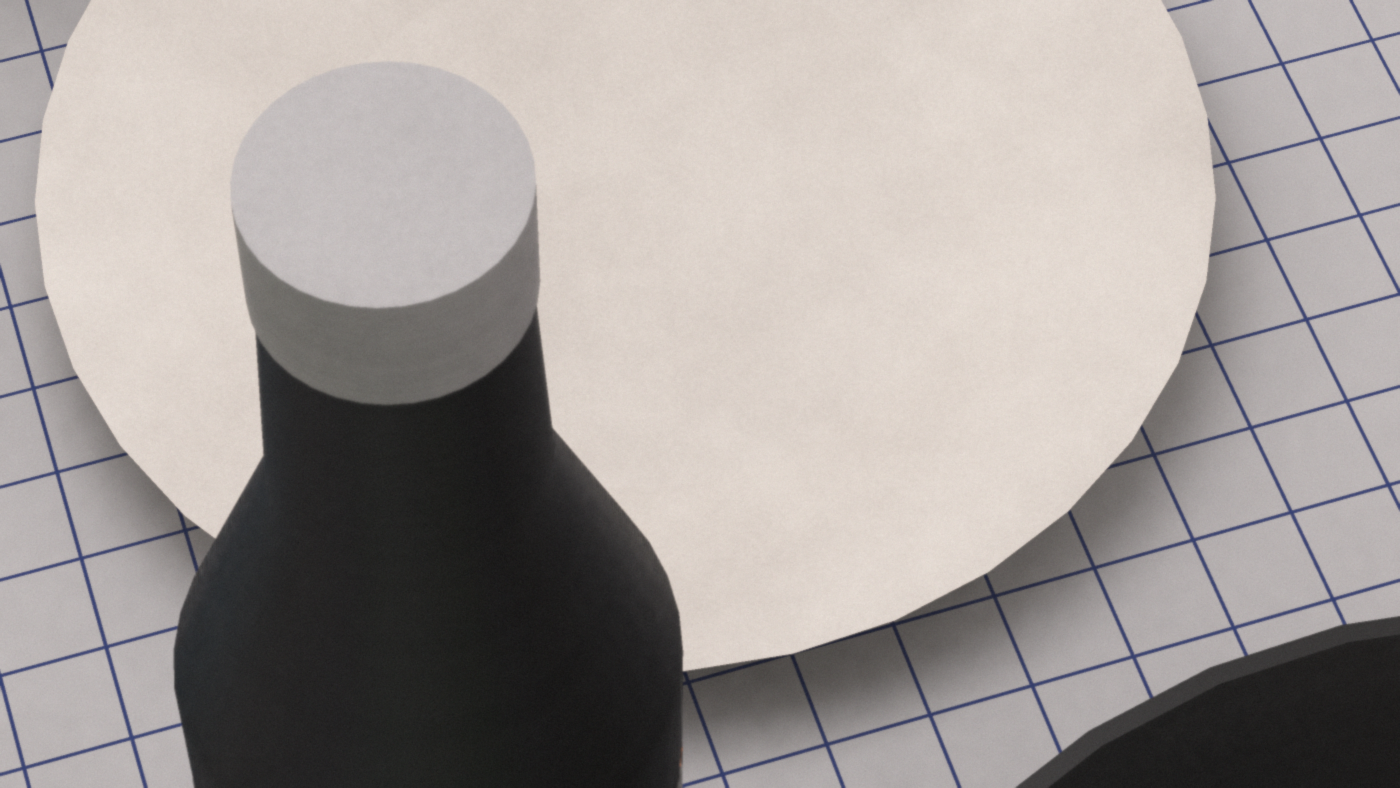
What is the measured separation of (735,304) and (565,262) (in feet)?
0.097

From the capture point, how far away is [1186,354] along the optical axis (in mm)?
657

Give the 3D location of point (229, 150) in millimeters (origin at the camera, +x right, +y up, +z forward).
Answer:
(-79, 41, 667)

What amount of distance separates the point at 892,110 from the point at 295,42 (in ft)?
0.338

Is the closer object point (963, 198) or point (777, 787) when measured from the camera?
point (777, 787)

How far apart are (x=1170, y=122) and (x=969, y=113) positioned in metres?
0.036

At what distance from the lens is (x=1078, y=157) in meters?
0.664

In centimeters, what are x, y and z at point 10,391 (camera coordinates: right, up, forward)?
(-11.3, 0.0, 65.1)

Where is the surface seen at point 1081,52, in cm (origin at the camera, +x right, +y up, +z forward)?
(6.5, 5.8, 67.4)

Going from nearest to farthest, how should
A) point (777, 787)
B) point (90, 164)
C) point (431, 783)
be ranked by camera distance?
point (431, 783), point (777, 787), point (90, 164)

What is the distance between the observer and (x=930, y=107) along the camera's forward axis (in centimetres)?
67.9

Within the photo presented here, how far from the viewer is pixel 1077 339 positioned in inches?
25.28

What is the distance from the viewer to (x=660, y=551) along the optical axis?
24.53 inches

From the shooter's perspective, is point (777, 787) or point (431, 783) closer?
point (431, 783)

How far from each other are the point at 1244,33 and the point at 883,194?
0.075 meters

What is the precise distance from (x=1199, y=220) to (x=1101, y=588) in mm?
64

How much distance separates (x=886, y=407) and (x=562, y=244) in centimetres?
6.3

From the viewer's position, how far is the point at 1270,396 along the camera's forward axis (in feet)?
2.141

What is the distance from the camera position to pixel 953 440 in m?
0.634

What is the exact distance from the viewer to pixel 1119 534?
2.093ft

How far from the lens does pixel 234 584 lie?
44.3cm

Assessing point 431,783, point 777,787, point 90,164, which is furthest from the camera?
point 90,164
